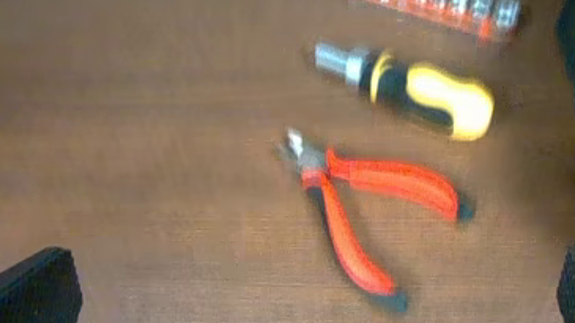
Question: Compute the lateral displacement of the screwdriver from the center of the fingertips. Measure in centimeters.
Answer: right by 6.4

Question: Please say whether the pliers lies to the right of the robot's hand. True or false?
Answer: true

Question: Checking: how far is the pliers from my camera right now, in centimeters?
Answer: 26.7

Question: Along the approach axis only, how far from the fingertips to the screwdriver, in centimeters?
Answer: 17.4

